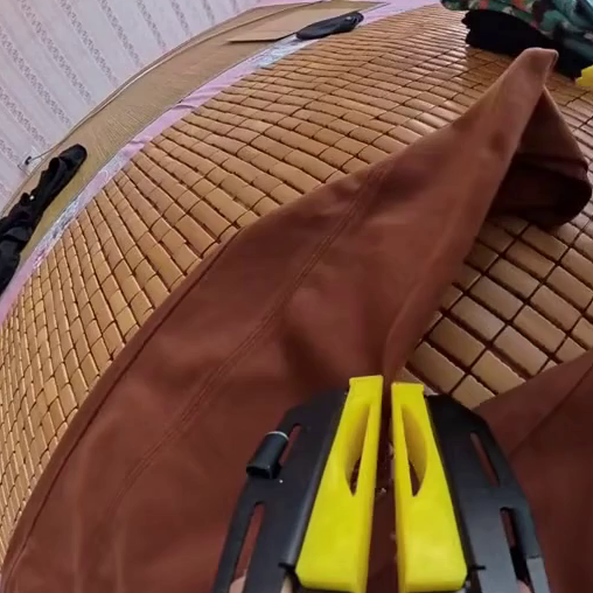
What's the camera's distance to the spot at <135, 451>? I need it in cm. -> Approx. 25.2 cm.
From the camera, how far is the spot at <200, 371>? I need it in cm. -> Approx. 26.1 cm.
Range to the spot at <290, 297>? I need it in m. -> Approx. 0.273 m.
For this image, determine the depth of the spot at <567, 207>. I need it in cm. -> Approx. 21.4 cm.
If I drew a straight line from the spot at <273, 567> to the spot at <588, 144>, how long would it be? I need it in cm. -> Approx. 44.9 cm.
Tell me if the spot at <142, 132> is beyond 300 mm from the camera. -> Yes.
